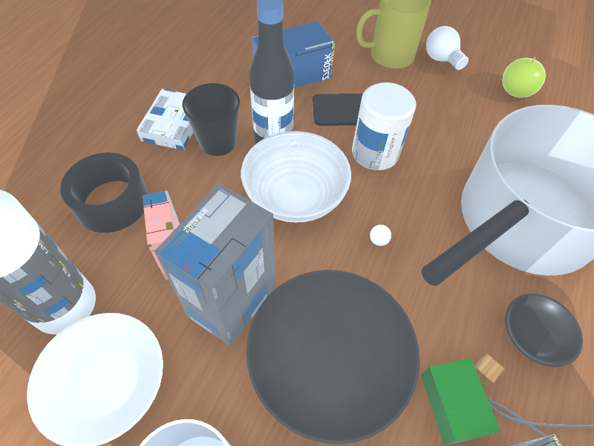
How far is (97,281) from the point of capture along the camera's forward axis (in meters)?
0.56

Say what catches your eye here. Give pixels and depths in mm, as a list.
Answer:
- box [166,122]: 678 mm
- bowl [333,357]: 515 mm
- bottle [271,75]: 555 mm

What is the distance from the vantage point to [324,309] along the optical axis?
0.54m

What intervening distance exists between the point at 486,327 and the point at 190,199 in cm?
42.8

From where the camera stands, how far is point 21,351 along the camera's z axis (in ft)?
1.68

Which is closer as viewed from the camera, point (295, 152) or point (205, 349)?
point (205, 349)

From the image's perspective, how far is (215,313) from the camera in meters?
0.44

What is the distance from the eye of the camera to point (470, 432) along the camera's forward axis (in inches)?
17.55

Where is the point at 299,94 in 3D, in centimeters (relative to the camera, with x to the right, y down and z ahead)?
(0.4, -22.1, 75.8)

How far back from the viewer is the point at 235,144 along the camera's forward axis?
0.69 m

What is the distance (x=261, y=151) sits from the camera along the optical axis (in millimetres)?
634

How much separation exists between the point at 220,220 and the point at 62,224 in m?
0.31

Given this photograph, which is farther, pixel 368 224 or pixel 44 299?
pixel 368 224

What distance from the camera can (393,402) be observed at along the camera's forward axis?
467mm

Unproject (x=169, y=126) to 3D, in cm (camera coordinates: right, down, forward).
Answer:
(-19.4, -14.6, 67.3)

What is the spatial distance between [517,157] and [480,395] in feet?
1.24

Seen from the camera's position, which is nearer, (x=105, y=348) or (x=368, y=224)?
(x=105, y=348)

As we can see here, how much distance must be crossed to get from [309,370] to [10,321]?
1.190 ft
